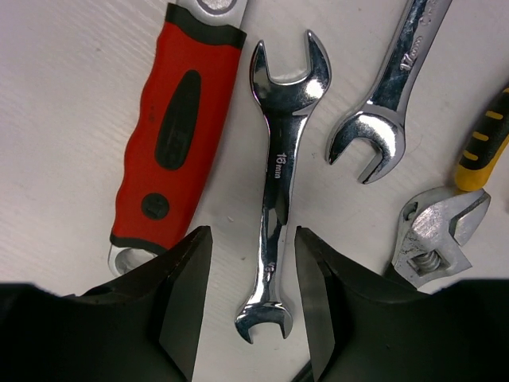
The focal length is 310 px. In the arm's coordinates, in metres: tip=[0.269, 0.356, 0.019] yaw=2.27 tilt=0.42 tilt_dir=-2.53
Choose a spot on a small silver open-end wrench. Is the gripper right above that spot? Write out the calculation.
Small silver open-end wrench: pixel (279, 183)
Spot straight below the gripper: (251, 222)
Offset right in the picture ≈ 0.014 m
Offset up in the picture ≈ 0.022 m
Picture right, in the arm's axes = (cos(yaw), sin(yaw)) = (cos(2.27), sin(2.27)) = (-0.644, 0.765)
Picture up, in the arm's axes = (-sin(yaw), cos(yaw)) = (-0.765, -0.644)
Move = offset right · picture right + offset up · picture up = 0.014 · (-0.644, 0.765) + 0.022 · (-0.765, -0.644) = (-0.026, -0.003) m
Goal = tip + move = (0.269, 0.356) + (-0.026, -0.003) = (0.243, 0.353) m
Length of the move = √((-0.026)² + (-0.003)²) = 0.026 m
Lined up (within 0.02 m)? 0.026 ≥ 0.02, so no
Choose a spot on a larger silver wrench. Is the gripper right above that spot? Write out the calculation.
Larger silver wrench: pixel (385, 103)
Spot straight below the gripper: (251, 222)
Offset right in the picture ≈ 0.057 m
Offset up in the picture ≈ 0.058 m
Picture right, in the arm's axes = (cos(yaw), sin(yaw)) = (cos(2.27), sin(2.27)) = (-0.644, 0.765)
Picture up, in the arm's axes = (-sin(yaw), cos(yaw)) = (-0.765, -0.644)
Move = offset right · picture right + offset up · picture up = 0.057 · (-0.644, 0.765) + 0.058 · (-0.765, -0.644) = (-0.081, 0.006) m
Goal = tip + move = (0.269, 0.356) + (-0.081, 0.006) = (0.188, 0.362) m
Length of the move = √((-0.081)² + 0.006²) = 0.081 m
Lined up (within 0.02 m)? 0.081 ≥ 0.02, so no
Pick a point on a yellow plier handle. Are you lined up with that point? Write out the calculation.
Yellow plier handle: pixel (484, 143)
Spot straight below the gripper: (251, 222)
Offset right in the picture ≈ 0.100 m
Offset up in the picture ≈ 0.043 m
Picture right, in the arm's axes = (cos(yaw), sin(yaw)) = (cos(2.27), sin(2.27)) = (-0.644, 0.765)
Picture up, in the arm's axes = (-sin(yaw), cos(yaw)) = (-0.765, -0.644)
Move = offset right · picture right + offset up · picture up = 0.100 · (-0.644, 0.765) + 0.043 · (-0.765, -0.644) = (-0.097, 0.049) m
Goal = tip + move = (0.269, 0.356) + (-0.097, 0.049) = (0.172, 0.405) m
Length of the move = √((-0.097)² + 0.049²) = 0.109 m
Lined up (within 0.02 m)? 0.109 ≥ 0.02, so no
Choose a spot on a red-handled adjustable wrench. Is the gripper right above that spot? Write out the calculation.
Red-handled adjustable wrench: pixel (174, 126)
Spot straight below the gripper: (251, 222)
Offset right in the picture ≈ -0.030 m
Offset up in the picture ≈ 0.053 m
Picture right, in the arm's axes = (cos(yaw), sin(yaw)) = (cos(2.27), sin(2.27)) = (-0.644, 0.765)
Picture up, in the arm's axes = (-sin(yaw), cos(yaw)) = (-0.765, -0.644)
Move = offset right · picture right + offset up · picture up = -0.030 · (-0.644, 0.765) + 0.053 · (-0.765, -0.644) = (-0.021, -0.057) m
Goal = tip + move = (0.269, 0.356) + (-0.021, -0.057) = (0.248, 0.299) m
Length of the move = √((-0.021)² + (-0.057)²) = 0.061 m
Lined up (within 0.02 m)? 0.061 ≥ 0.02, so no
